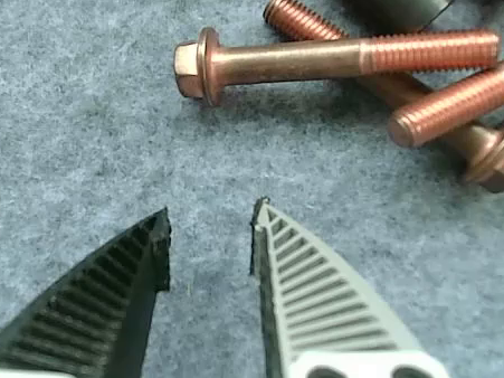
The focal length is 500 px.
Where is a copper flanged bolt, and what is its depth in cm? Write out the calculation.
Position in the image: (206, 66)
Edge pixels: (174, 66), (458, 68)
Apparent size = √((458 − 174)² + (68 − 66)²) = 284 px
Physical size ≈ 6.7 cm
Depth = focal length × physical size / apparent size = 500 × 6.7 / 284 = 11.8 cm
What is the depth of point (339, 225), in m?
0.134
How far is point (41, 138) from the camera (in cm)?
14.7
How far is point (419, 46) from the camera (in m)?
0.116
